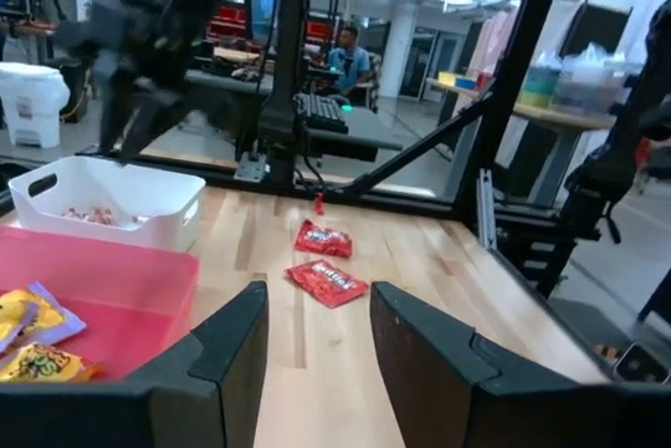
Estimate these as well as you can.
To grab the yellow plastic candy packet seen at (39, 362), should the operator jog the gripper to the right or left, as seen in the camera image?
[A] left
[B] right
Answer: A
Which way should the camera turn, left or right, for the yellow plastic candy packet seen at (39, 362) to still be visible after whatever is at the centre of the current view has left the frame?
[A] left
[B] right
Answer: A
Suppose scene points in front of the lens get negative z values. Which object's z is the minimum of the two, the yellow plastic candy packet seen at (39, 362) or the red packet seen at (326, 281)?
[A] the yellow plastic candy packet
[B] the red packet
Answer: B
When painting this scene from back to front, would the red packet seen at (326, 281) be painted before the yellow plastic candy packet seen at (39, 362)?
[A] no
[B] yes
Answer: B
